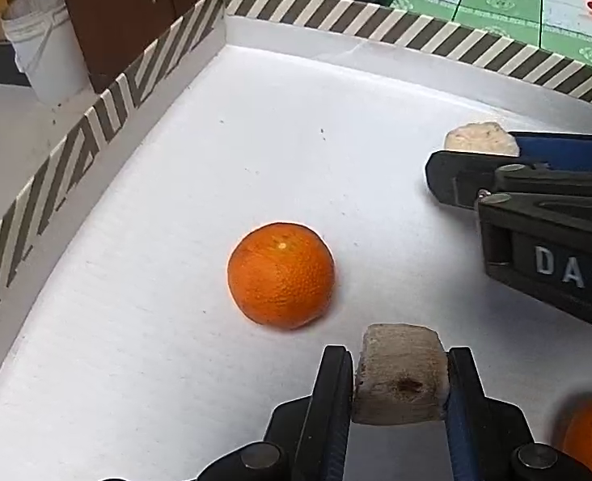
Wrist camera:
### Which sits closer to the camera, the surface at (x=71, y=102) or the surface at (x=256, y=270), in this frame?
[a] the surface at (x=256, y=270) [b] the surface at (x=71, y=102)
[a]

### Distance from the surface at (x=256, y=270) to the surface at (x=71, y=102)?
[a] 23.9 inches [b] 47.6 inches [c] 67.2 inches [d] 33.7 inches
[c]

### Along the viewing direction, how far away is the surface at (x=165, y=427)?
[a] 3.0 inches [b] 5.4 inches
[b]

### Not the pixel distance, the real one: how far is the surface at (x=169, y=411) from the surface at (x=314, y=343)?
[a] 4.1 inches [b] 2.0 inches [c] 0.9 inches
[b]

### Checking: how far is the surface at (x=529, y=401) from my camera right now?
[a] 5.3 inches [b] 3.5 inches [c] 8.2 inches
[a]

### I'd like the distance from the camera to the surface at (x=575, y=366).
[a] 3.0 inches [b] 10.2 inches [c] 5.5 inches [d] 18.9 inches
[c]

### How far into the scene is the surface at (x=169, y=411), counting from the camera?
[a] 47.5 inches [b] 5.5 inches [c] 11.3 inches [d] 23.2 inches
[b]

